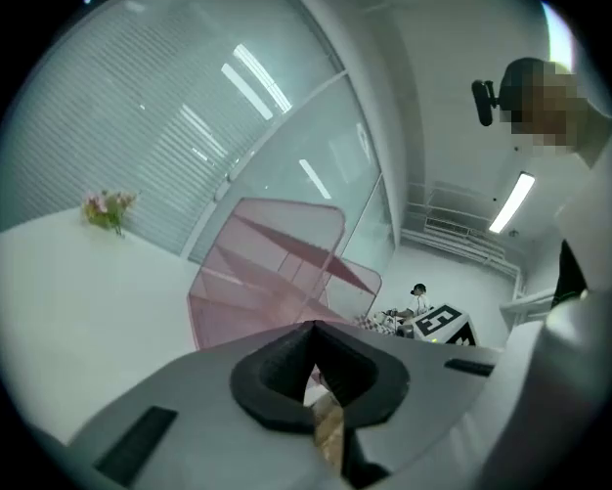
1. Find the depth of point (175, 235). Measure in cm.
46.8 centimeters
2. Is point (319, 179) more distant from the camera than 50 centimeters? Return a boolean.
true
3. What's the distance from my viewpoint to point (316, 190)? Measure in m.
0.931 meters
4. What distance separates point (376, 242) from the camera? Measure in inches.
78.5 inches
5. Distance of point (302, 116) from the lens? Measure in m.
0.680 meters
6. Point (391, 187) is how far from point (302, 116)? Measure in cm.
165.6 centimeters
